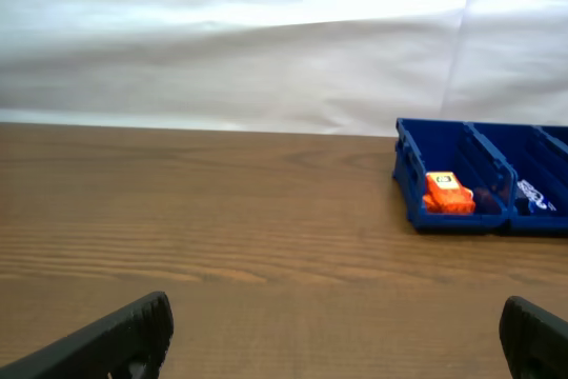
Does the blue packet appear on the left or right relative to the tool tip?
Right.

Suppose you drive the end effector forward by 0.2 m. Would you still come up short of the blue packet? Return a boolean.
True

